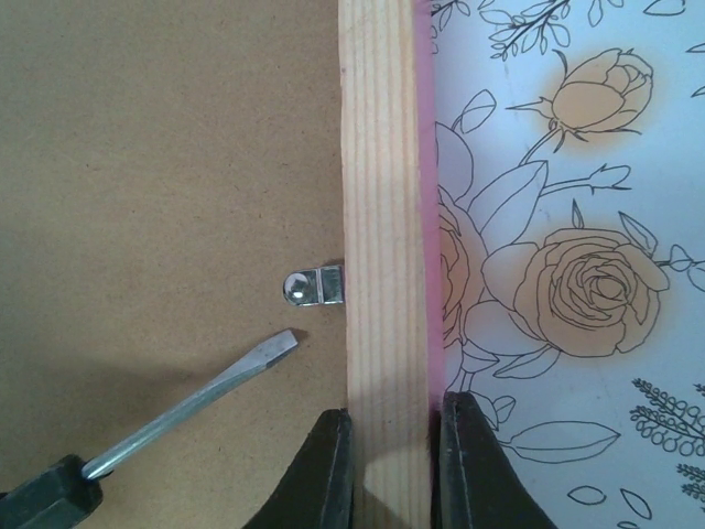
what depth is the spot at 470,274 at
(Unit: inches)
4.0
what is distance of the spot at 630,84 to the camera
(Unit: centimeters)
9.2
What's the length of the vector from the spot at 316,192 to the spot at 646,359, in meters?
0.075
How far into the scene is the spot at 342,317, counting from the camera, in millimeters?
102
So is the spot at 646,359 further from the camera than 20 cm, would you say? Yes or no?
no
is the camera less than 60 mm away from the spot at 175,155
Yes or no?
no
